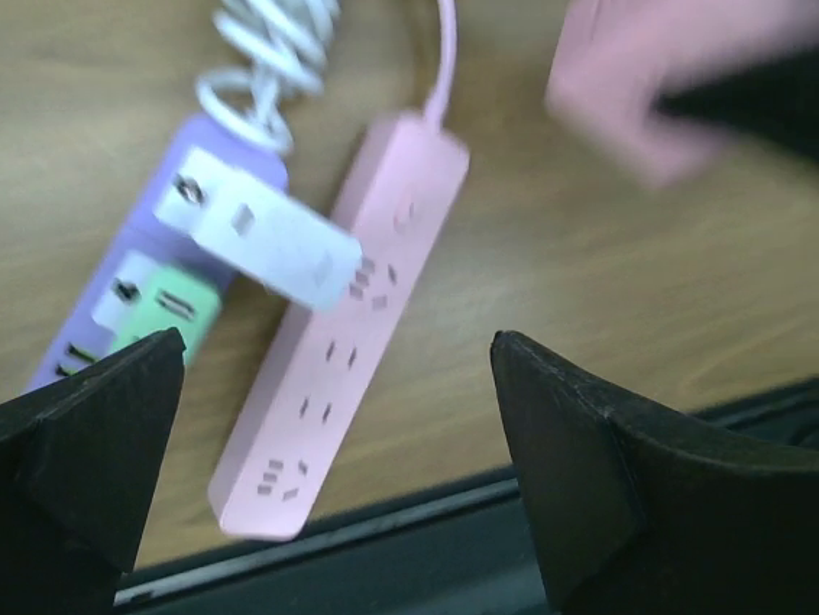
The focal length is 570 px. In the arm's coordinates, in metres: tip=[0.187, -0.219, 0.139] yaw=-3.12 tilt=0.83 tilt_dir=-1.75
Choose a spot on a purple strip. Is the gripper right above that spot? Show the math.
Purple strip: pixel (91, 313)
Spot straight below the gripper: (314, 315)
Gap right in the image: about -0.086 m
Gap up in the image: about -0.004 m
Image right, in the arm's axes = (cos(yaw), sin(yaw)) = (cos(-3.12), sin(-3.12)) = (-1.000, -0.022)
Image up, in the arm's axes = (-sin(yaw), cos(yaw)) = (0.022, -1.000)
Move = gap right * image right + gap up * image up = -0.086 * (-1.000, -0.022) + (-0.004) * (0.022, -1.000) = (0.086, 0.006) m
Target = tip + move = (0.187, -0.219) + (0.086, 0.006) = (0.273, -0.213) m
Distance to move = sqrt(0.086^2 + 0.006^2) = 0.086 m
Lined up (within 0.02 m)? 0.086 >= 0.02, so no
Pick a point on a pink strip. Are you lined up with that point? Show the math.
Pink strip: pixel (356, 317)
Spot straight below the gripper: (314, 315)
Gap right in the image: about 0.026 m
Gap up in the image: about -0.010 m
Image right, in the arm's axes = (cos(yaw), sin(yaw)) = (cos(-3.12), sin(-3.12)) = (-1.000, -0.022)
Image up, in the arm's axes = (-sin(yaw), cos(yaw)) = (0.022, -1.000)
Move = gap right * image right + gap up * image up = 0.026 * (-1.000, -0.022) + (-0.010) * (0.022, -1.000) = (-0.026, 0.009) m
Target = tip + move = (0.187, -0.219) + (-0.026, 0.009) = (0.161, -0.210) m
Distance to move = sqrt((-0.026)^2 + 0.009^2) = 0.028 m
Lined up (within 0.02 m)? 0.028 >= 0.02, so no
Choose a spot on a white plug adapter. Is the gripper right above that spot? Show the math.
White plug adapter: pixel (268, 236)
Spot straight below the gripper: (314, 315)
Gap right in the image: about -0.014 m
Gap up in the image: about 0.027 m
Image right, in the arm's axes = (cos(yaw), sin(yaw)) = (cos(-3.12), sin(-3.12)) = (-1.000, -0.022)
Image up, in the arm's axes = (-sin(yaw), cos(yaw)) = (0.022, -1.000)
Move = gap right * image right + gap up * image up = -0.014 * (-1.000, -0.022) + 0.027 * (0.022, -1.000) = (0.015, -0.027) m
Target = tip + move = (0.187, -0.219) + (0.015, -0.027) = (0.202, -0.246) m
Distance to move = sqrt(0.015^2 + (-0.027)^2) = 0.031 m
Lined up (within 0.02 m)? 0.031 >= 0.02, so no
